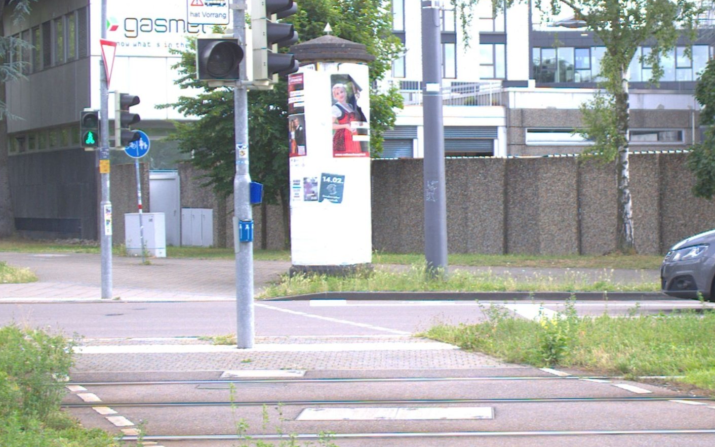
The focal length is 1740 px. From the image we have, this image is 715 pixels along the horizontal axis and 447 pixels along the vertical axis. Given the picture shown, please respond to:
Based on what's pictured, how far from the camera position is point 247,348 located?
636 inches

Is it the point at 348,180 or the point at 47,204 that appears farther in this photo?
the point at 47,204

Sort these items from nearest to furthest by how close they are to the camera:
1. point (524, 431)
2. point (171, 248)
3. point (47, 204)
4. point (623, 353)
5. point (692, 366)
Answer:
point (524, 431), point (692, 366), point (623, 353), point (171, 248), point (47, 204)

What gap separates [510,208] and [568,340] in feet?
87.5

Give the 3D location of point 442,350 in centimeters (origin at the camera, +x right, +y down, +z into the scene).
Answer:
(78, 115, 1583)

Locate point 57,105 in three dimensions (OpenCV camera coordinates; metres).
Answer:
(-9.99, -3.90, 58.02)

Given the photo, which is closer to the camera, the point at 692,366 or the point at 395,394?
the point at 395,394

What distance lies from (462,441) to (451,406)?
1787mm

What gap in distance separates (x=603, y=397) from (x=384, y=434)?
2321mm

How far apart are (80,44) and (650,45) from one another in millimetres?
25185

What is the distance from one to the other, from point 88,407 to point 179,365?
2767 mm

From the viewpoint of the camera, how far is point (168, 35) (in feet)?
173

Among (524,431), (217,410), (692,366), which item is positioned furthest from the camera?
(692,366)

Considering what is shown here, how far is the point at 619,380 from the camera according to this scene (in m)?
13.5

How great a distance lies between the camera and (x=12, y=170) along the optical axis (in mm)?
54092

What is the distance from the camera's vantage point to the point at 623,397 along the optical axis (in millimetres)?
12322

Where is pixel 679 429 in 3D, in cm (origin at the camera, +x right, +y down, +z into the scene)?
(198, 126, 1065)

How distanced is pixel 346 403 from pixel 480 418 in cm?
129

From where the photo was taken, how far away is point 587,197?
3978cm

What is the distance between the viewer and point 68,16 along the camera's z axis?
56498mm

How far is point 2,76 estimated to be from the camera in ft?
167

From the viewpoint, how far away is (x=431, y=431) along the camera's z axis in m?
10.8
